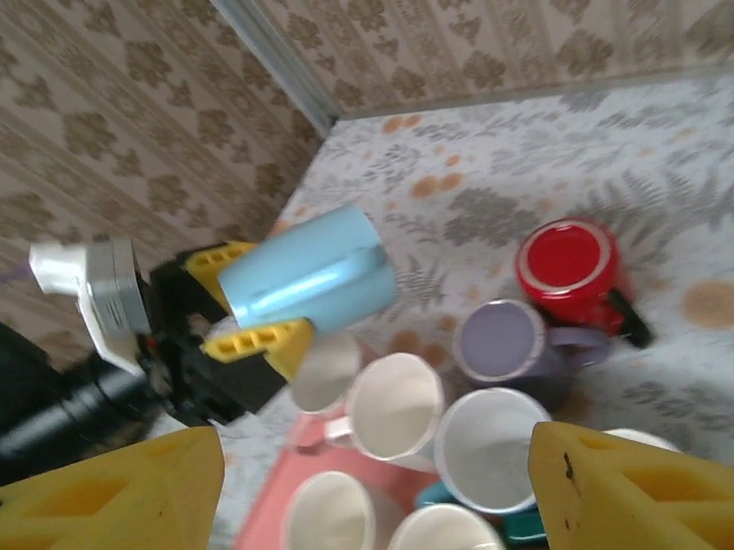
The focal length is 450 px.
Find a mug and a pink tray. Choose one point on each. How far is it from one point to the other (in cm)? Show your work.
Mug: at (569, 268), depth ≈ 36.0 cm
Pink tray: at (260, 533), depth ≈ 47.9 cm
Offset across the image ≈ 39.8 cm
Depth offset = 47.9 - 36.0 = 11.9 cm
Total distance = √(offset across the image² + depth offset²) = √(39.8² + 11.9²) = 41.5 cm
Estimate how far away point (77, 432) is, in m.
0.274
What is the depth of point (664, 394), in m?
0.354
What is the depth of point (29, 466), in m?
0.271
